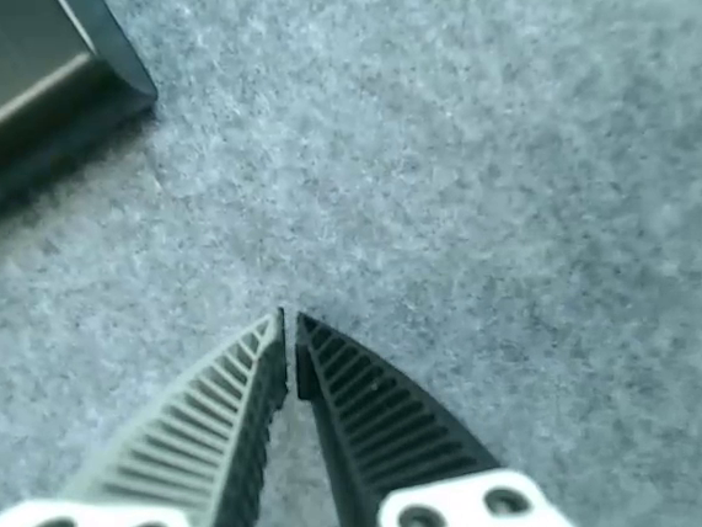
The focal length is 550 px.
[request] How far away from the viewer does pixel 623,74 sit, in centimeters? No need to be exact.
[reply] 12 centimeters
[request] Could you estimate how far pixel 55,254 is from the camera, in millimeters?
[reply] 131 millimeters
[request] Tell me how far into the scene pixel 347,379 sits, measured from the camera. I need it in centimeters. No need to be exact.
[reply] 11 centimeters
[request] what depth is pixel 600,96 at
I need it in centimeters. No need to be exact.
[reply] 12 centimeters
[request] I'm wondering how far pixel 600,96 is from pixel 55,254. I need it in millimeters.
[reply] 129 millimeters
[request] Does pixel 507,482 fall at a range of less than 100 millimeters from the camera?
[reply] yes
